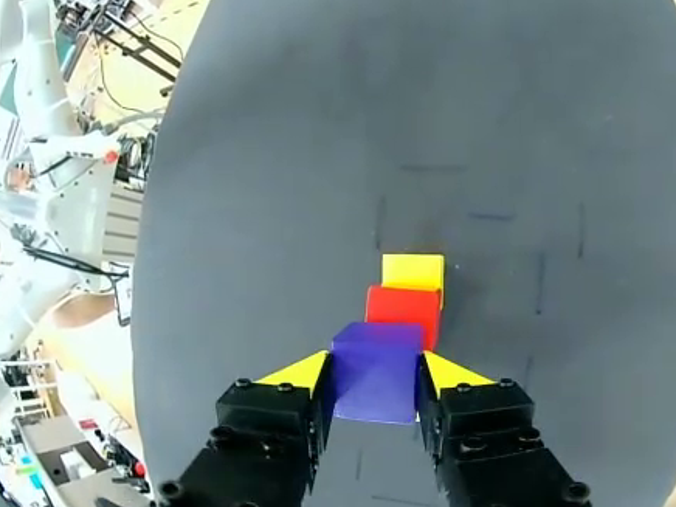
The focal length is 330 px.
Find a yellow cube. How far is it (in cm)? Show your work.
Pixel: (411, 273)
Endpoints: (382, 280), (442, 280)
Span in pixels = 442 - 382 = 60 px
Real span ≈ 3.0 cm
Distance = focal length * real span / span in pixels = 330 * 3.0 / 60 = 16.5 cm
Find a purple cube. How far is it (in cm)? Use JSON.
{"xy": [374, 375], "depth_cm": 10.2}
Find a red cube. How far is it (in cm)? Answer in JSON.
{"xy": [403, 315], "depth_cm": 12.4}
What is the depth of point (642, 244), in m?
0.209
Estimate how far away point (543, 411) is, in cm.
21.5
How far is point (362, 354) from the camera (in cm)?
10.3
